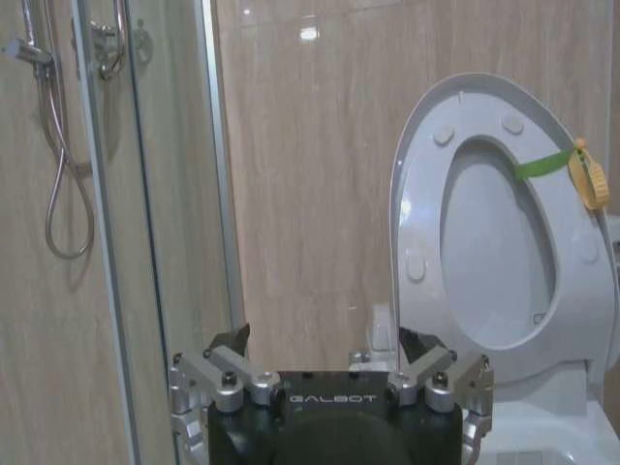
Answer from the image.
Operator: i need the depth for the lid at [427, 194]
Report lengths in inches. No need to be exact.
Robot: 24 in
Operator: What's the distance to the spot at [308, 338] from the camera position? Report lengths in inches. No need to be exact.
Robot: 36 in
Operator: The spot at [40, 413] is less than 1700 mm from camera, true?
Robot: yes
